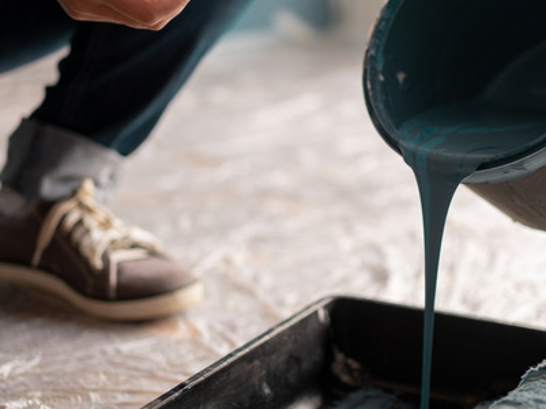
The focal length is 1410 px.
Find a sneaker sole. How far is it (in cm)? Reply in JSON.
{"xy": [94, 304], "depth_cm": 143.1}
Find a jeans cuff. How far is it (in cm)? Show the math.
Pixel: (56, 162)
Opposite edges: (7, 157), (117, 168)
Size in the image = sqrt((117 - 7)^2 + (168 - 157)^2) = 111 px
Real size ≈ 11.4 cm
Distance from the camera = focal length * real size / size in the image = 1410 * 11.4 / 111 = 144.8 cm
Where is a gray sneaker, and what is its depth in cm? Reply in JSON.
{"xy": [82, 256], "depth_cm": 144.2}
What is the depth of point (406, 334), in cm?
125.9
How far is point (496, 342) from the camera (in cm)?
122.8
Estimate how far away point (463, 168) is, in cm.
114.7
